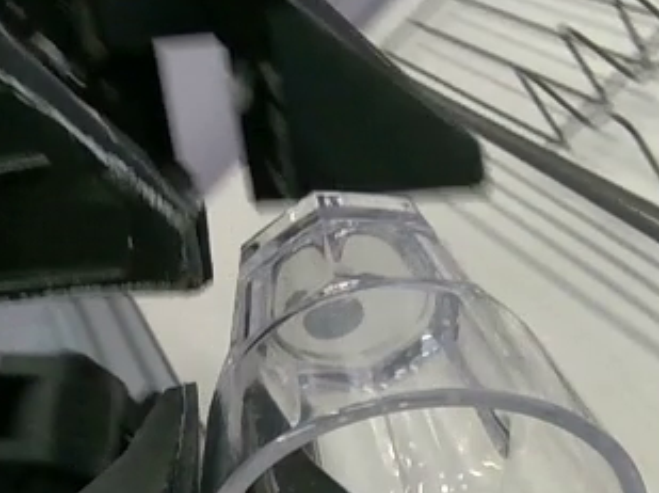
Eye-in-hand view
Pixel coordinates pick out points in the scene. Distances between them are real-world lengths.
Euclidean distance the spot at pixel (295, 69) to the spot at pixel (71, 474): 10.7 inches
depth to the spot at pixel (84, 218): 5.6 inches
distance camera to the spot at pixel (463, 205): 20.5 inches
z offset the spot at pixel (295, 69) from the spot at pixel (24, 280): 2.8 inches
